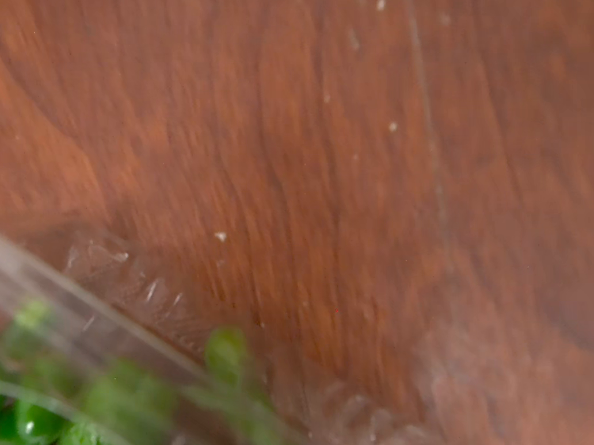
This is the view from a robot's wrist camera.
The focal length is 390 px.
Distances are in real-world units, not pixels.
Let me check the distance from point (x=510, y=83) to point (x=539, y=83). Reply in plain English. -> About 0.4 centimetres, straight-line.
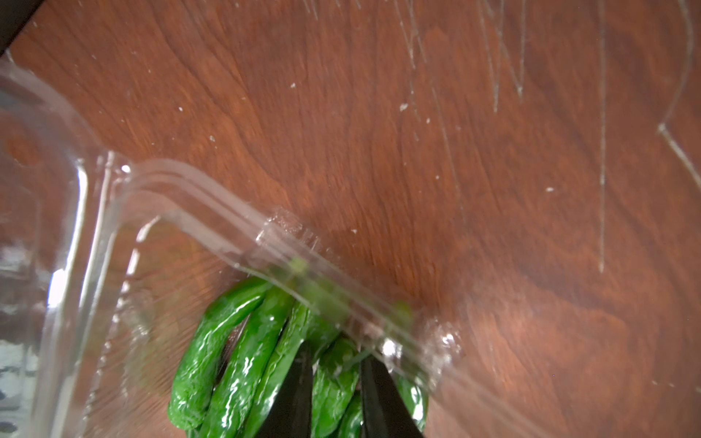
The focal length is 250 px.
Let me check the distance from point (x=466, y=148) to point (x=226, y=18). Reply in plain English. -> About 10.0 centimetres, straight-line.
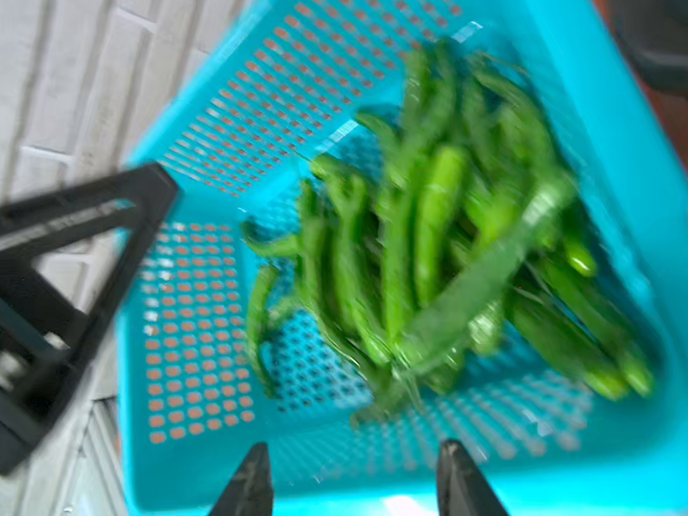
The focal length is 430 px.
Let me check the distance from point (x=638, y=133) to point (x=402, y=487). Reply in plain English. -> About 13.5 centimetres, straight-line.
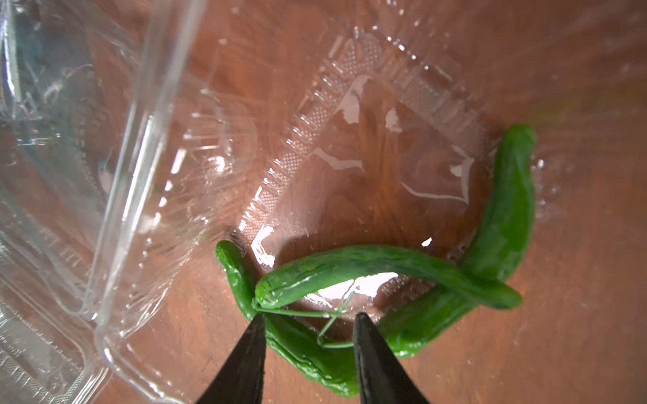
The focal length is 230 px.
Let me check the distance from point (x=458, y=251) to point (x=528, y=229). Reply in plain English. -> About 2.6 centimetres, straight-line.
